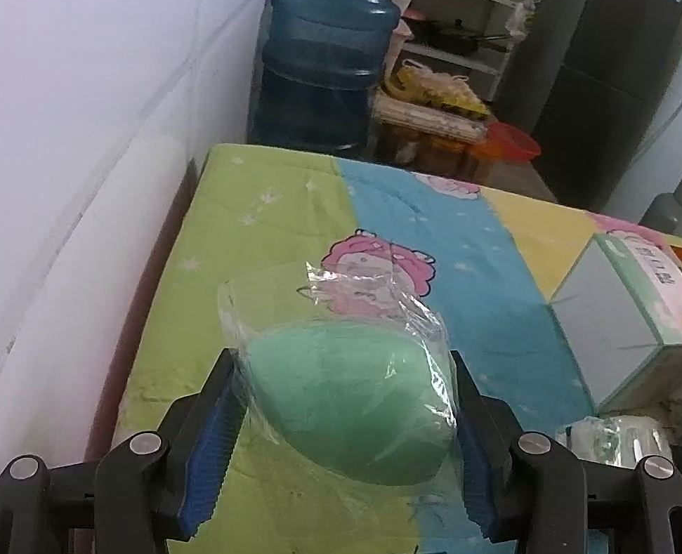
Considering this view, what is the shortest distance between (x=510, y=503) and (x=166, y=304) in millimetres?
194

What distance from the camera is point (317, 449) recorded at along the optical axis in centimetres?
9.3

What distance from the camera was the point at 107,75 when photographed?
0.144 m

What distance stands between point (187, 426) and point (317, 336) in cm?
3.7

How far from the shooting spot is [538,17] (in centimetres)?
171.5

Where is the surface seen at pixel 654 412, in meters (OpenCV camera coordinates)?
(0.201, 0.092, 0.217)

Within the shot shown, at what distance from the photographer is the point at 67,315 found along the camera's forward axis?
0.144 meters

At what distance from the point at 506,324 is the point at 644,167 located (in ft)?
7.466

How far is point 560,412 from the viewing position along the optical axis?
212 millimetres

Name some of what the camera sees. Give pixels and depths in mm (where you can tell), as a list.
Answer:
- colourful quilt (283, 244): 265 mm
- tissue pack (620, 437): 167 mm
- clear plastic bag (353, 399)
- dark fridge (606, 62): 1537 mm
- blue water jug (329, 62)

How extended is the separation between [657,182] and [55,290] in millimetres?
2421

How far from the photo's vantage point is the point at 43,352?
0.410ft

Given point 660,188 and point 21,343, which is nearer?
point 21,343

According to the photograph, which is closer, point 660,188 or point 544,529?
point 544,529

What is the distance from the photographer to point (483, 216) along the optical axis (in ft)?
1.108

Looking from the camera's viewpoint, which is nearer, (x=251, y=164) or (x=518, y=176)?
(x=251, y=164)

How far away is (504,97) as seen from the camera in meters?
2.038

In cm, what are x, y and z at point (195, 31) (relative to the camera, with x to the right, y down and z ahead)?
(-10.6, -17.5, 26.5)
